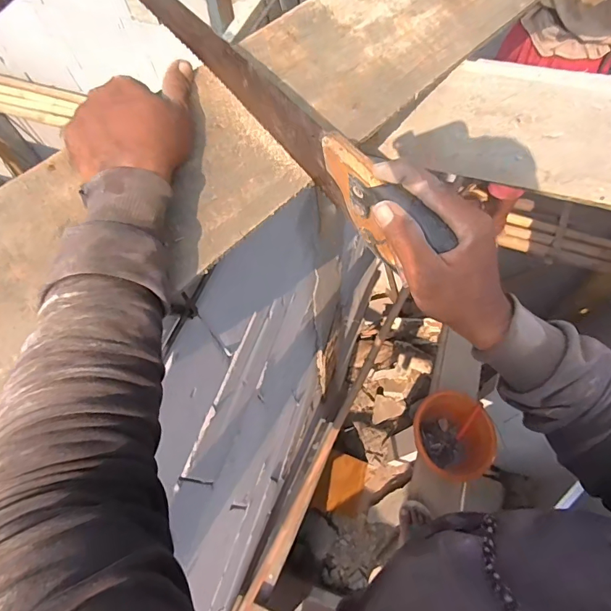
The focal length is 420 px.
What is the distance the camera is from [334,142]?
33.2 centimetres

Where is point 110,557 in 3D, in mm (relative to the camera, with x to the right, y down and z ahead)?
(-104, 134, 239)

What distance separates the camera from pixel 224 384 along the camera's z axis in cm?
72.7

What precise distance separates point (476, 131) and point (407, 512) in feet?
3.922

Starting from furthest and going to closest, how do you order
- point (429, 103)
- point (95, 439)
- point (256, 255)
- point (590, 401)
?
point (256, 255), point (429, 103), point (590, 401), point (95, 439)

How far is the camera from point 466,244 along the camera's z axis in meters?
0.305

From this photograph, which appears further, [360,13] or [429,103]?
[429,103]

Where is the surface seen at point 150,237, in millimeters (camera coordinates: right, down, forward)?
(-119, -53, 322)

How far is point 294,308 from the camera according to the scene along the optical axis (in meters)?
1.045

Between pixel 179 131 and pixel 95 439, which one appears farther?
pixel 179 131

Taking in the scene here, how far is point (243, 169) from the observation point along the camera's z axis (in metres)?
0.415

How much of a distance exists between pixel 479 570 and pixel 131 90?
453mm

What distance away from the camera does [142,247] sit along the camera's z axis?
317 mm

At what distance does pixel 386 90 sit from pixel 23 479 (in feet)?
1.571

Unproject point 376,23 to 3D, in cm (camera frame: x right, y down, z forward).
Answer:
(8.6, -34.2, 47.9)

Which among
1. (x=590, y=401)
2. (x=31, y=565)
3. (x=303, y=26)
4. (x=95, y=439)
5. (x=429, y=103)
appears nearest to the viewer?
(x=31, y=565)

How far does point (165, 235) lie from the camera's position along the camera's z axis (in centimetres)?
38.7

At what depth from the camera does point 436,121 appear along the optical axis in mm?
579

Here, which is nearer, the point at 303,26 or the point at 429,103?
the point at 303,26

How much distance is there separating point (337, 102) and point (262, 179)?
133 millimetres

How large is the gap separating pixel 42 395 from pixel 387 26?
0.521m

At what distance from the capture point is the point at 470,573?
0.913 feet

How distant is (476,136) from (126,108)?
0.469 metres
